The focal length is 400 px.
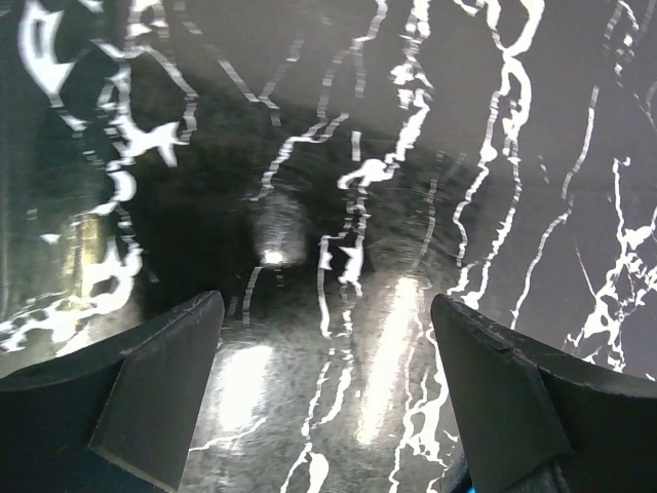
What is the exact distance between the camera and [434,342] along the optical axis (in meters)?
0.190

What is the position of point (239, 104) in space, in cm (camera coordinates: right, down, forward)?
(-3.2, -5.2, 14.2)

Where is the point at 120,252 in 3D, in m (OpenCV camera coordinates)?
(-0.074, 0.001, 0.140)

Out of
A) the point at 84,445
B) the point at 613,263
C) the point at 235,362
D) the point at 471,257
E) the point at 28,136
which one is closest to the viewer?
the point at 84,445

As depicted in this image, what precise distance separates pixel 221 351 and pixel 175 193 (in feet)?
0.209

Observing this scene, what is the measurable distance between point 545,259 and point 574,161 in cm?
5.0

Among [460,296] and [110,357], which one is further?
[460,296]

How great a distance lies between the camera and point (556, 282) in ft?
0.680

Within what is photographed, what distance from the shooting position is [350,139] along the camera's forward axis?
157mm

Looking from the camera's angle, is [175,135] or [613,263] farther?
[613,263]

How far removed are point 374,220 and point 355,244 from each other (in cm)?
1.3

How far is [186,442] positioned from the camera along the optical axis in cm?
11.4

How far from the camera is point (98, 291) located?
0.140 m

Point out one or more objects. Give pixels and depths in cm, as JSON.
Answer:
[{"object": "glossy marble table", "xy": [513, 154], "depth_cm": 18.3}]

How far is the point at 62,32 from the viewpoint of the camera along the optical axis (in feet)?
0.400

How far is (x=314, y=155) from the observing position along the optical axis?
6.07 inches

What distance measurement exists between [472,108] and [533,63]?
37 mm

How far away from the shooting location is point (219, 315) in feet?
0.476
